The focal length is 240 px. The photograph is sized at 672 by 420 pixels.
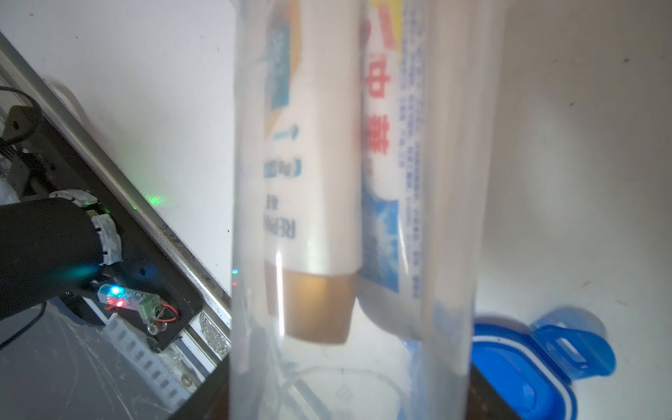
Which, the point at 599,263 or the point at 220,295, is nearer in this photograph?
the point at 599,263

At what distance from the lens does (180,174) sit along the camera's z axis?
165mm

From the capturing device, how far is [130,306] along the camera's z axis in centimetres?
17.6

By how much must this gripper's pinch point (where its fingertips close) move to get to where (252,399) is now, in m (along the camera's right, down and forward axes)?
(-0.032, 0.014, -0.011)

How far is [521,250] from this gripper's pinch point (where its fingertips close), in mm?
103

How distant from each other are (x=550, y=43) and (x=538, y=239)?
0.085 meters

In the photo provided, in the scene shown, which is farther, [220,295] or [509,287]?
[220,295]

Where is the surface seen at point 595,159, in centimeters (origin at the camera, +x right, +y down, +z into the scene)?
(11.8, -2.0, 10.8)

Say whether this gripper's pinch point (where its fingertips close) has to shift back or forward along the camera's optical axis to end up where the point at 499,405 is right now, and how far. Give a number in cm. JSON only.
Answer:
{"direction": "back", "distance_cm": 3.4}

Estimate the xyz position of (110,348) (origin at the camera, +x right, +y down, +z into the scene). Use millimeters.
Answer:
(-209, 120, 214)

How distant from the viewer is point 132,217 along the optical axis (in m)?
0.180

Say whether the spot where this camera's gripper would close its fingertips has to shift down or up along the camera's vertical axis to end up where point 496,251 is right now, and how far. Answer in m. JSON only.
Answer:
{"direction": "up", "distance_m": 0.028}

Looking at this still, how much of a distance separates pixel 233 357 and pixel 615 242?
6.90 inches

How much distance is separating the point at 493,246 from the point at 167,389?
28.4 cm

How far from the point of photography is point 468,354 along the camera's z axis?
0.448 feet

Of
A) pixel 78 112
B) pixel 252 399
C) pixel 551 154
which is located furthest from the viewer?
pixel 78 112

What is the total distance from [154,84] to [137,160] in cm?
5.3

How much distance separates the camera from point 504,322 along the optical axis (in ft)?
0.441

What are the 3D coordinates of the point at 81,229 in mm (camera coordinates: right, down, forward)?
(-179, 15, 163)

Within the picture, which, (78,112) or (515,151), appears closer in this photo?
(515,151)

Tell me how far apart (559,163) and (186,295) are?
0.241m

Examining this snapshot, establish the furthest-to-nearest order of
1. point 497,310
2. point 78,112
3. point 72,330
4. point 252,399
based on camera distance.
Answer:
1. point 72,330
2. point 78,112
3. point 497,310
4. point 252,399

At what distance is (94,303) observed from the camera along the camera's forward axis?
211mm

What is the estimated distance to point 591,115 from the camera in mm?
106

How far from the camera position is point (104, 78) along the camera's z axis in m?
0.164

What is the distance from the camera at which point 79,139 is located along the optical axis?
0.592 ft

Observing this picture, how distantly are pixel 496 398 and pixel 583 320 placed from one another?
108 mm
